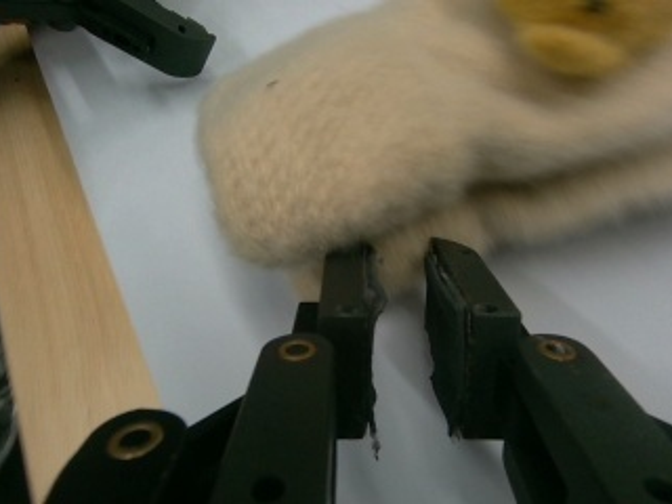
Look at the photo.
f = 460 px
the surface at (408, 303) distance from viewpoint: 11.1 cm
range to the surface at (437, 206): 10.3 cm
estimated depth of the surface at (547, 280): 10.2 cm
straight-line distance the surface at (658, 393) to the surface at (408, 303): 6.3 cm
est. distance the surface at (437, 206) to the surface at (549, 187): 2.8 cm
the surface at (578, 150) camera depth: 9.6 cm
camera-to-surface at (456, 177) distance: 9.7 cm
